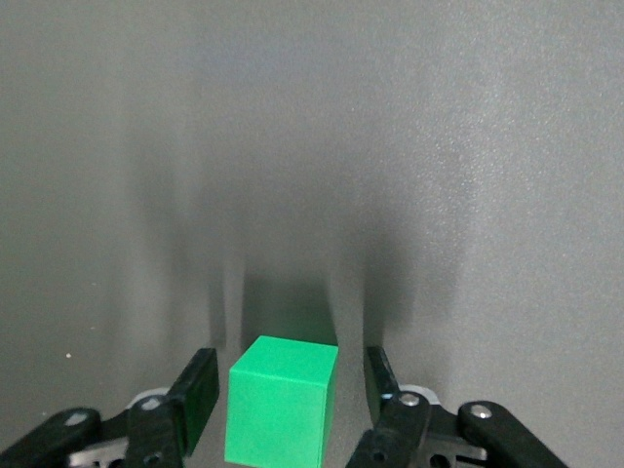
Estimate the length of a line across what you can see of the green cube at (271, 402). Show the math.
Real span ≈ 3.4 cm
Opposite edges: (228, 397), (325, 410)
Span in the image = sqrt((325 - 228)^2 + (410 - 397)^2) = 98 px
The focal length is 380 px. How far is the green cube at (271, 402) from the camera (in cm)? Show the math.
Distance = focal length * real span / span in the image = 380 * 3.4 / 98 = 13.2 cm
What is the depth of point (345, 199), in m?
0.152
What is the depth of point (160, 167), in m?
0.164
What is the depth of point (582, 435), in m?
0.145
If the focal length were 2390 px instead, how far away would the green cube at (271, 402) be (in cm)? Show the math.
Distance = focal length * real span / span in the image = 2390 * 3.4 / 98 = 82.9 cm
